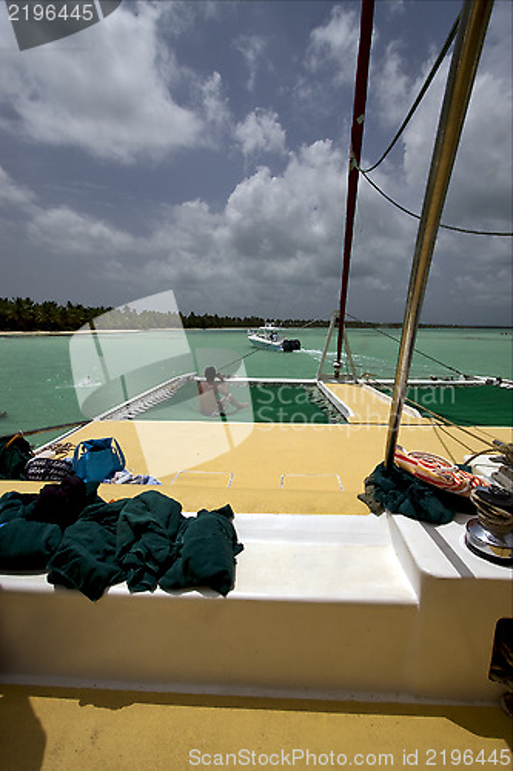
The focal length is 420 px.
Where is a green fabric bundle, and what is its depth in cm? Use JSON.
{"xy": [205, 552], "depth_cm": 221.7}
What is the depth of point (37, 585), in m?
2.170
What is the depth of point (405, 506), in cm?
256.0
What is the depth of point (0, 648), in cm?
225.9
